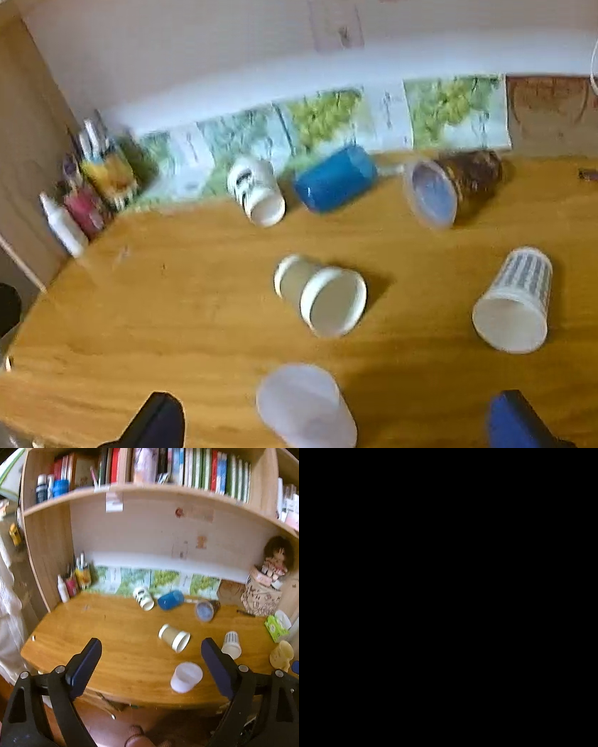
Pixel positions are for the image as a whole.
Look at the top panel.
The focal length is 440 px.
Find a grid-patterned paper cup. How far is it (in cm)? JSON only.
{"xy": [516, 300], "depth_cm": 36.1}
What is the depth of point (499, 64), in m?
0.562
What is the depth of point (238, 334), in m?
0.498
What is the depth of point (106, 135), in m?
0.723
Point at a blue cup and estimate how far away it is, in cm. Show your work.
Pixel: (335, 187)
Endpoints: (301, 201), (372, 159)
Span in the image = √((372 − 301)² + (201 − 159)²) = 82 px
True span ≈ 11.3 cm
Depth = focal length × true span ÷ span in the image = 440 × 11.3 ÷ 82 = 60.6 cm
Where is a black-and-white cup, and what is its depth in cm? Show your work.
Pixel: (255, 191)
Endpoints: (234, 199), (277, 182)
Span in the image = √((277 − 234)² + (199 − 182)²) = 46 px
True span ≈ 6.6 cm
Depth = focal length × true span ÷ span in the image = 440 × 6.6 ÷ 46 = 63.1 cm
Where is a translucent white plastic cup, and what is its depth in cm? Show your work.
Pixel: (307, 421)
Endpoints: (277, 435), (342, 392)
Span in the image = √((342 − 277)² + (435 − 392)²) = 78 px
True span ≈ 5.8 cm
Depth = focal length × true span ÷ span in the image = 440 × 5.8 ÷ 78 = 32.7 cm
